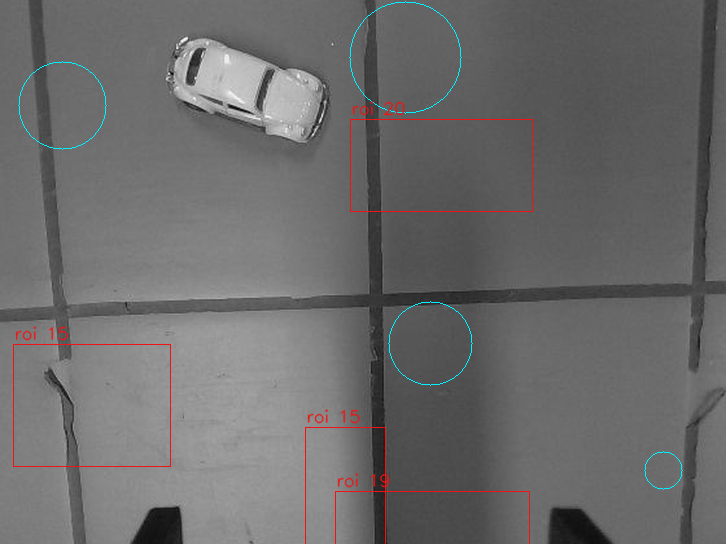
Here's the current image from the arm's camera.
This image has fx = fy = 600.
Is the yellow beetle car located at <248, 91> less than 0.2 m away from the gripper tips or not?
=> no
